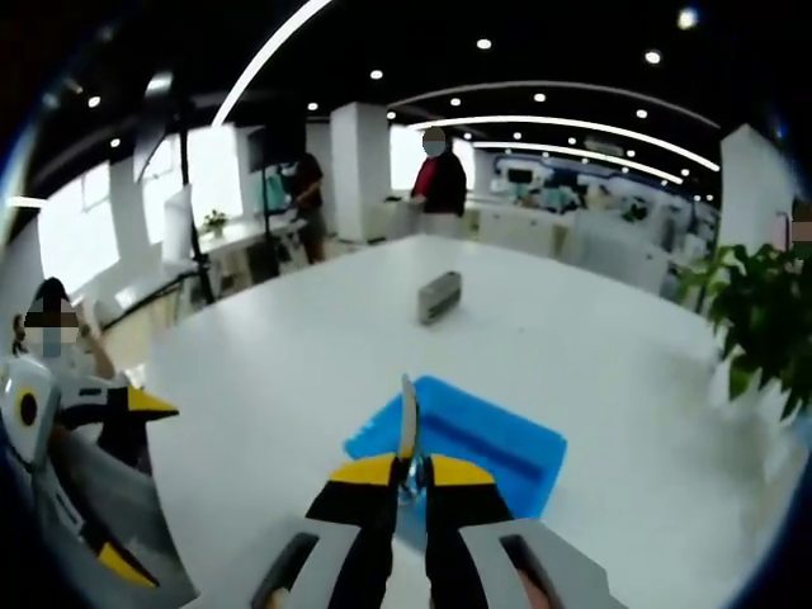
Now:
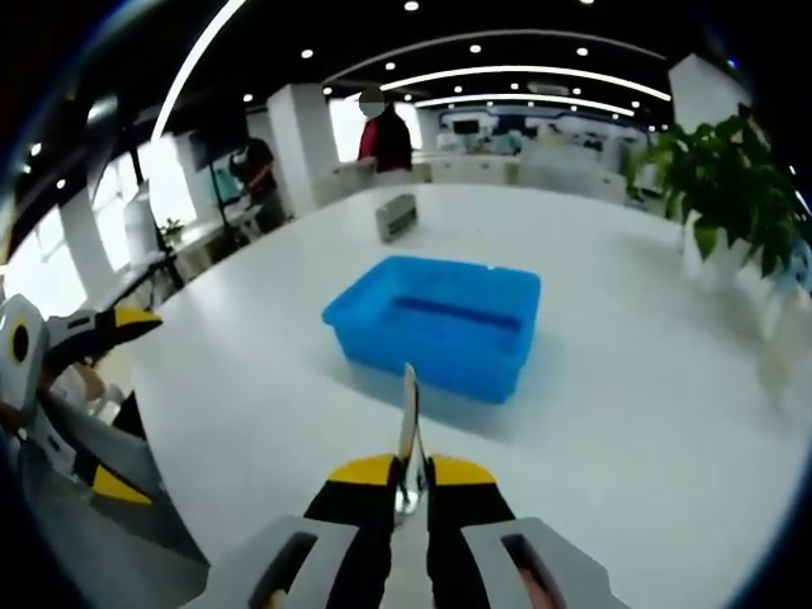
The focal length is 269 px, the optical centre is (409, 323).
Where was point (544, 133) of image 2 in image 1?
[594, 194]
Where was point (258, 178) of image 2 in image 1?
[306, 193]
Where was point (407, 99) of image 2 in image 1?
[467, 137]
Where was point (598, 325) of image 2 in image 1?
[608, 475]
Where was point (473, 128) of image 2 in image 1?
[527, 178]
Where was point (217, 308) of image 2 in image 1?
[239, 354]
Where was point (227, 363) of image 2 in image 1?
[243, 432]
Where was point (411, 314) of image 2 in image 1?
[434, 437]
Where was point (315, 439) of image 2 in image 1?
hidden
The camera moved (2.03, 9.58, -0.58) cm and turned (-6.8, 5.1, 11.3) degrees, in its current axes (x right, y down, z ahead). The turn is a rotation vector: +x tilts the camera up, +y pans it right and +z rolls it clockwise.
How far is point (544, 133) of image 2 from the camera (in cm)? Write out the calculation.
In image 1: (594, 194)
Lens distortion: too large to triangulate
Depth ~ 366.2 cm
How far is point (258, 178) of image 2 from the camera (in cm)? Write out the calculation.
In image 1: (306, 193)
Lens distortion: too large to triangulate
Depth ~ 180.8 cm
